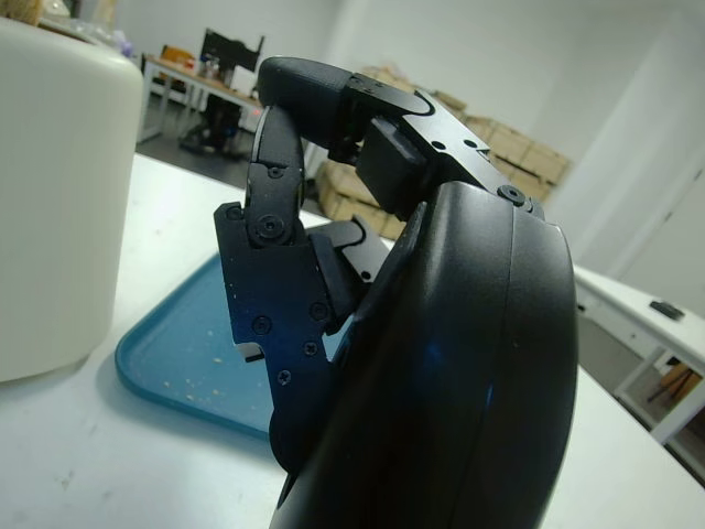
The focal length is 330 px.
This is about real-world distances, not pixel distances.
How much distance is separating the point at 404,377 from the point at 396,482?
0.051ft

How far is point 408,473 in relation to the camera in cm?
5.1

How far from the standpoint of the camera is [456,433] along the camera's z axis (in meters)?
0.051

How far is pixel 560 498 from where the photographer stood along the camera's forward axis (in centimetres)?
25.7

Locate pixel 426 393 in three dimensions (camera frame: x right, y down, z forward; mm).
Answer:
(13, 21, 53)

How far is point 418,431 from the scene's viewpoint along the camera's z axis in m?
0.052

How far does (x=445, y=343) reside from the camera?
0.178ft

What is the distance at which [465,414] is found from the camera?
52mm

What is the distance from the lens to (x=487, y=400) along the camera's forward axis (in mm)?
52

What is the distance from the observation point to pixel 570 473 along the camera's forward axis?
28.6cm

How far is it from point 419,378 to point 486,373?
0.036 ft

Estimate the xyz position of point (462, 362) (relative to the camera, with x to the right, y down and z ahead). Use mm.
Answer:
(19, 16, 54)

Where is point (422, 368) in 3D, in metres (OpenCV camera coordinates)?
(0.013, 0.018, 0.054)

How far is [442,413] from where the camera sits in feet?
0.170
